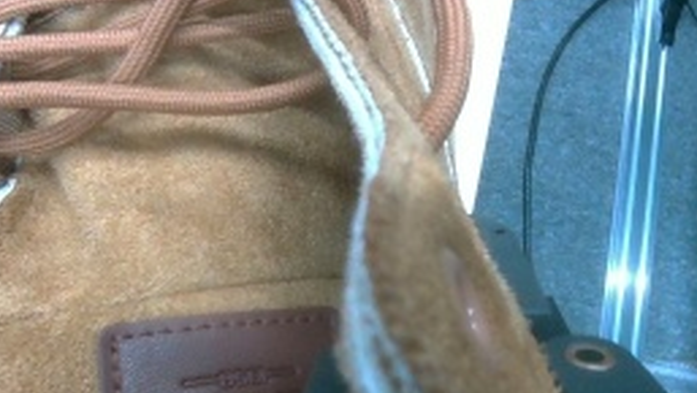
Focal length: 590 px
> how about the metal rail at (635, 169), is it farther than 100 inches from the camera
True or false?
False.
> For this image, determine the depth of pixel (684, 58).
45.5 inches.
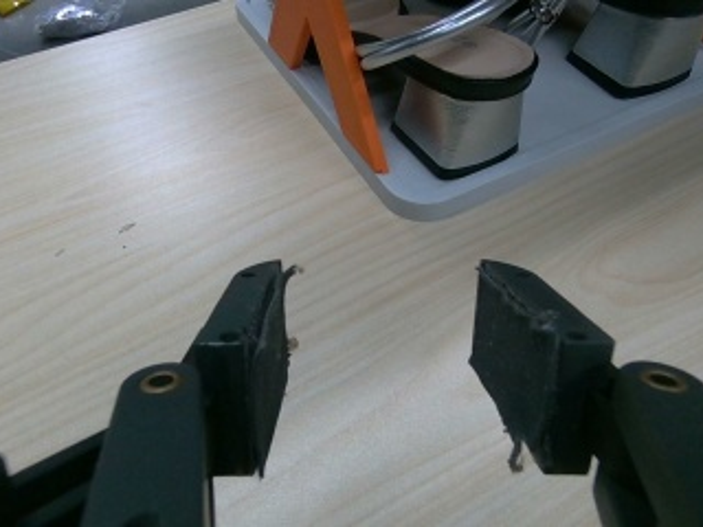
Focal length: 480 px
> how about the orange strut at (343, 75), is it farther than 6 inches from the camera
True or false?
True.
> For this image, determine the depth of pixel (157, 137).
10.9 inches.
